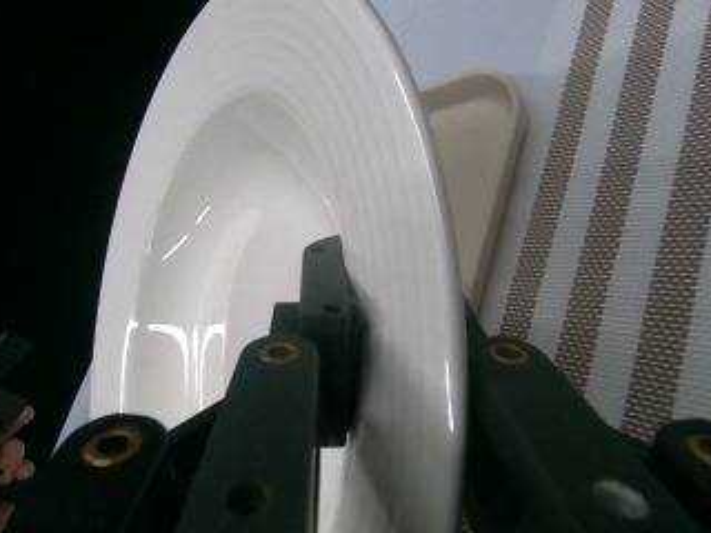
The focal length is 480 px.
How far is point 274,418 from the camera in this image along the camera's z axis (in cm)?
6.0

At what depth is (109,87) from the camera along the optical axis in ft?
3.542

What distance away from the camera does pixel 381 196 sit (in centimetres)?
8.2

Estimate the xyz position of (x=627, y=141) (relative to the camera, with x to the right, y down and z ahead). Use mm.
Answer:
(92, -43, 169)

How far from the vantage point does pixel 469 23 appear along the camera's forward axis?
0.260 metres

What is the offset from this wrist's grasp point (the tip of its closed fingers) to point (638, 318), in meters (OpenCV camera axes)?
(0.080, 0.009, 0.033)

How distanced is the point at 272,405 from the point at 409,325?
0.025 metres

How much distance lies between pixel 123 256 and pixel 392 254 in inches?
6.48

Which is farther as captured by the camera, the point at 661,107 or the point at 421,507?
the point at 661,107

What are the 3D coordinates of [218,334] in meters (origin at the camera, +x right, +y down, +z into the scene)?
(-0.054, 0.027, 0.189)

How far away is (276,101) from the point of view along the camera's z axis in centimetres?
12.7

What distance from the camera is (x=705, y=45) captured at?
16.2cm

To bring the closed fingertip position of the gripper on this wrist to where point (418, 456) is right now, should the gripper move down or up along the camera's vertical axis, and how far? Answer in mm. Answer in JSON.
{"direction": "down", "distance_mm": 21}

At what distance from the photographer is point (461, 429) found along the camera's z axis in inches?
2.61

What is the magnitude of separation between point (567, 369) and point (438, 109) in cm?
14.4

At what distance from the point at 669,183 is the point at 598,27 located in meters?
0.081

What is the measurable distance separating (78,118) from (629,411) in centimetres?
120.5

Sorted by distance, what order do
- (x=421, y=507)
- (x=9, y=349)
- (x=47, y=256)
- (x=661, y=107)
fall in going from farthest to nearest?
(x=47, y=256)
(x=9, y=349)
(x=661, y=107)
(x=421, y=507)

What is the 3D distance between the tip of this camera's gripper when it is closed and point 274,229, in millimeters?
68

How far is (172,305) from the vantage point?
19.9 cm

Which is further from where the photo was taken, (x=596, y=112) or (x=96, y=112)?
(x=96, y=112)

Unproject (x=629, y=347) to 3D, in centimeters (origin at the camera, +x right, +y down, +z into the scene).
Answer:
(7.9, 2.4, 14.4)

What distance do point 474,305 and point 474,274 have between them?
0.039 feet

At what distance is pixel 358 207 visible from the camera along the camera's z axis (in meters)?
0.089

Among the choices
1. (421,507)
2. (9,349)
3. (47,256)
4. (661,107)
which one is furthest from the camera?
(47,256)

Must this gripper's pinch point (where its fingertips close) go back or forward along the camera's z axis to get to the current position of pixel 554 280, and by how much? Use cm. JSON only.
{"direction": "forward", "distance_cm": 5.6}

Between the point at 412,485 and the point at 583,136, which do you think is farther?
the point at 583,136
